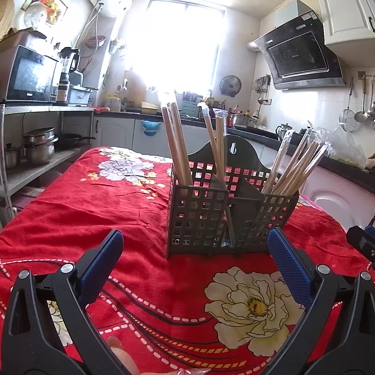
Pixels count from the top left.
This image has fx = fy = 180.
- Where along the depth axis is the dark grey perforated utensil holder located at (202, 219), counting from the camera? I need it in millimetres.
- About 216 millimetres.
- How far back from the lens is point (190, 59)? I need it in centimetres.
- About 192 centimetres.
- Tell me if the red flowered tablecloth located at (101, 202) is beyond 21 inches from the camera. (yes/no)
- No.
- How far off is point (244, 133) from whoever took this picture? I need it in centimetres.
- About 115 centimetres.
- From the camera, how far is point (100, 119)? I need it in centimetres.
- About 148 centimetres.
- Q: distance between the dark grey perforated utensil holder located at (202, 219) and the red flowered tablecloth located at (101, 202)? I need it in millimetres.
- About 208 millimetres.
